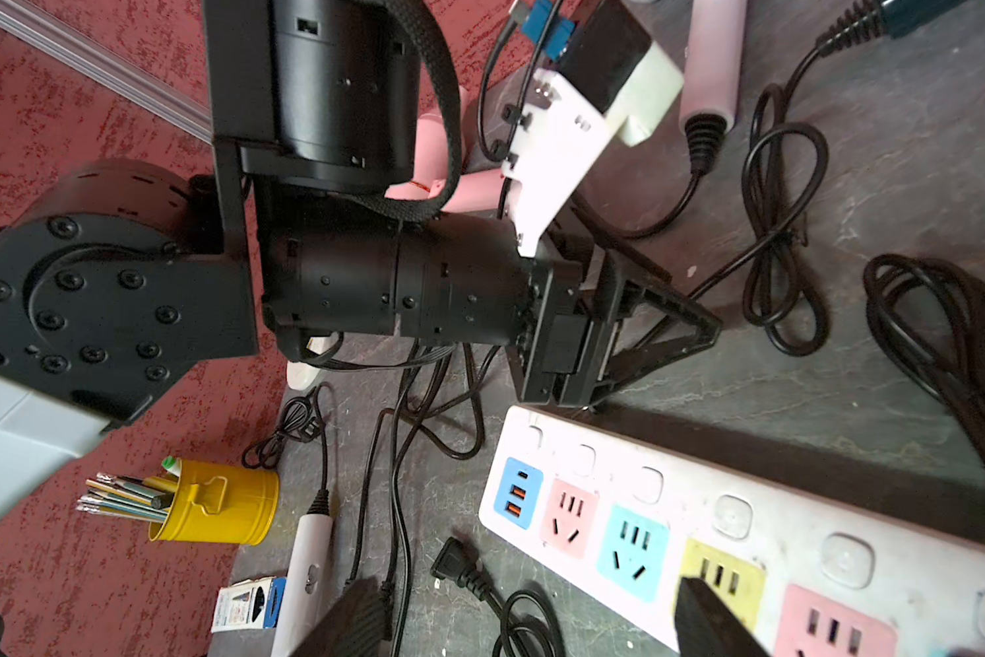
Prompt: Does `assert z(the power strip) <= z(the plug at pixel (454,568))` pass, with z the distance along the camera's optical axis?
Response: yes

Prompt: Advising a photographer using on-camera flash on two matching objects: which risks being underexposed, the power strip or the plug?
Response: the plug

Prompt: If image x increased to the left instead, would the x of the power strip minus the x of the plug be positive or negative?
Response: negative

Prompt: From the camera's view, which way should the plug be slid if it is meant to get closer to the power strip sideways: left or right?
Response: right

